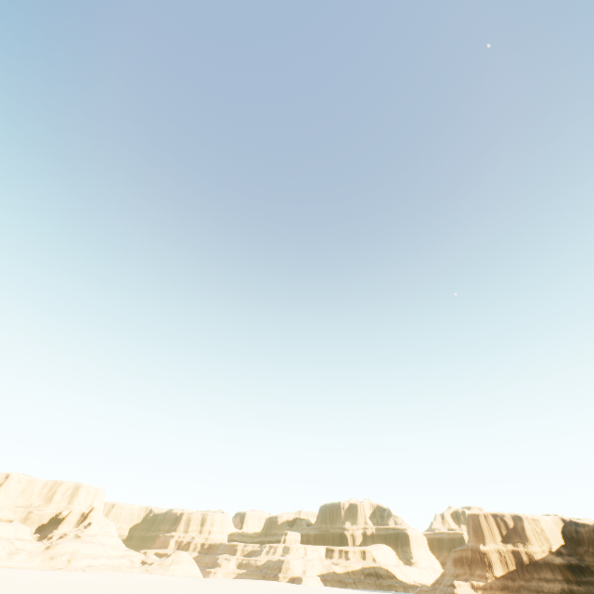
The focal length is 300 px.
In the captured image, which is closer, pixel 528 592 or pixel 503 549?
pixel 528 592

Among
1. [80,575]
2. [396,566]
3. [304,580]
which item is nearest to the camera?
[80,575]

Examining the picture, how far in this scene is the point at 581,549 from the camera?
6131 cm

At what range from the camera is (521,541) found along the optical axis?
62.3 m

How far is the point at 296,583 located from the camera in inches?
2685

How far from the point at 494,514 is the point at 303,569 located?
46925mm

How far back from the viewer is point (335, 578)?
234 ft

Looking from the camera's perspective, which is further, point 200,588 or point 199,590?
point 200,588

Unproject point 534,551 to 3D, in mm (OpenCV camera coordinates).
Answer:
(48156, 51737, 60312)

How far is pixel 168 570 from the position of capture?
74375 millimetres

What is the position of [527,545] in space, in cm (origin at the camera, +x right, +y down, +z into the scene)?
(4771, 5136, 6144)

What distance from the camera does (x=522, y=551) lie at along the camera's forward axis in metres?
60.8

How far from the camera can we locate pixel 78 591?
38.1 metres

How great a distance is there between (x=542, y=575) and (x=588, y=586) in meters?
7.16

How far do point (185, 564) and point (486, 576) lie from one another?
7094cm

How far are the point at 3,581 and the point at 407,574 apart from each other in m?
84.7

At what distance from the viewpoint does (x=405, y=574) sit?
7631cm

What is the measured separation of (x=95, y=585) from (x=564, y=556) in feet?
284

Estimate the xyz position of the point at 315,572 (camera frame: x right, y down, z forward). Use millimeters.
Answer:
(4441, 67523, 72875)

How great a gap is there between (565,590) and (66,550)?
349 feet

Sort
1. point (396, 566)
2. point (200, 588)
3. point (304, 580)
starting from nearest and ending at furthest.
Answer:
point (200, 588) → point (304, 580) → point (396, 566)

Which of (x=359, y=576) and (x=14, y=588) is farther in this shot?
(x=359, y=576)

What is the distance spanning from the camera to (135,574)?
222 ft
